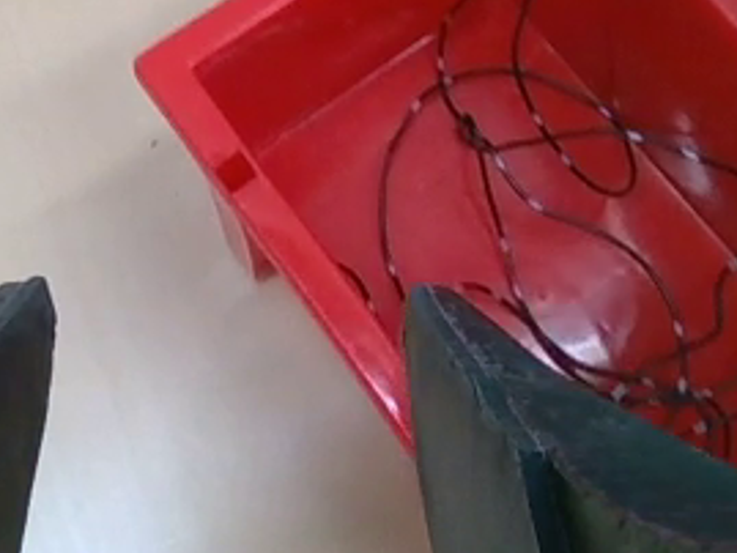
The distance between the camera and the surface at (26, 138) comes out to 0.301 meters.
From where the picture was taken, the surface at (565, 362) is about 0.291 meters away.
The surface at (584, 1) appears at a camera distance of 0.277 meters.
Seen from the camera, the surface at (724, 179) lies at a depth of 0.279 meters.
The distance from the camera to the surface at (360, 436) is 0.289 meters.
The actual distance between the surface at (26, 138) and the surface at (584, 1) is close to 0.160 meters.
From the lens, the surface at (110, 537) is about 0.281 meters away.
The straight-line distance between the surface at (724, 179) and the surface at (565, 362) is 0.062 meters.
